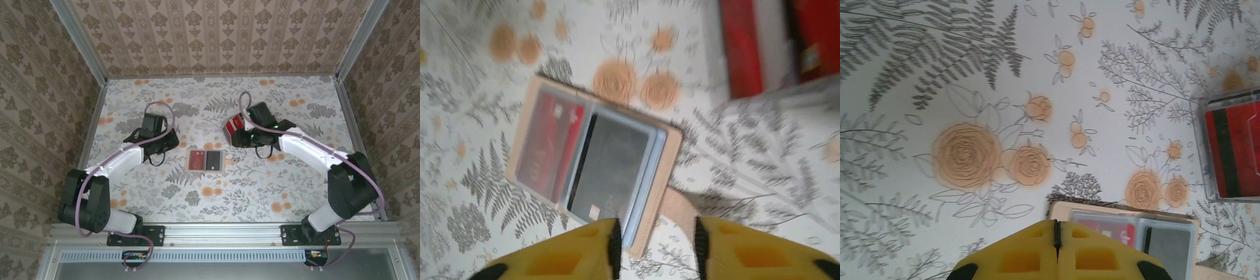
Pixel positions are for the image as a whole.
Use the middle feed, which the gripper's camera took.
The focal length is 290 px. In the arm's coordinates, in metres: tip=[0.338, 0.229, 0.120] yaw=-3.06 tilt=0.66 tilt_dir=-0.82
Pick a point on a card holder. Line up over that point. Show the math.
Card holder: at (661, 159)
Where the gripper would land: (727, 183)
Error right in the picture ≈ -0.046 m
Error up in the picture ≈ 0.016 m
Picture right, in the arm's axes = (cos(yaw), sin(yaw)) = (cos(-3.06), sin(-3.06)) = (-0.997, -0.082)
Picture up, in the arm's axes = (-sin(yaw), cos(yaw)) = (0.082, -0.997)
Move = error right × picture right + error up × picture up = -0.046 × (-0.997, -0.082) + 0.016 × (0.082, -0.997) = (0.047, -0.012) m
Goal = tip + move = (0.338, 0.229) + (0.047, -0.012) = (0.385, 0.217) m
Distance to move = √(0.047² + (-0.012)²) = 0.049 m
Lined up before moving (within 0.02 m)? 0.049 ≥ 0.02, so no
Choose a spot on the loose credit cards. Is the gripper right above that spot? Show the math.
Loose credit cards: at (828, 5)
Where the gripper would land: (727, 183)
Error right in the picture ≈ 0.057 m
Error up in the picture ≈ 0.086 m
Picture right, in the arm's axes = (cos(yaw), sin(yaw)) = (cos(-3.06), sin(-3.06)) = (-0.997, -0.082)
Picture up, in the arm's axes = (-sin(yaw), cos(yaw)) = (0.082, -0.997)
Move = error right × picture right + error up × picture up = 0.057 × (-0.997, -0.082) + 0.086 × (0.082, -0.997) = (-0.050, -0.090) m
Goal = tip + move = (0.338, 0.229) + (-0.050, -0.090) = (0.288, 0.139) m
Distance to move = √((-0.050)² + (-0.090)²) = 0.103 m
Lined up (within 0.02 m)? 0.103 ≥ 0.02, so no
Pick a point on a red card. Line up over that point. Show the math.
Red card: at (547, 140)
Where the gripper would land: (727, 183)
Error right in the picture ≈ -0.152 m
Error up in the picture ≈ 0.031 m
Picture right, in the arm's axes = (cos(yaw), sin(yaw)) = (cos(-3.06), sin(-3.06)) = (-0.997, -0.082)
Picture up, in the arm's axes = (-sin(yaw), cos(yaw)) = (0.082, -0.997)
Move = error right × picture right + error up × picture up = -0.152 × (-0.997, -0.082) + 0.031 × (0.082, -0.997) = (0.154, -0.018) m
Goal = tip + move = (0.338, 0.229) + (0.154, -0.018) = (0.492, 0.211) m
Distance to move = √(0.154² + (-0.018)²) = 0.155 m
Lined up before moving (within 0.02 m)? 0.155 ≥ 0.02, so no
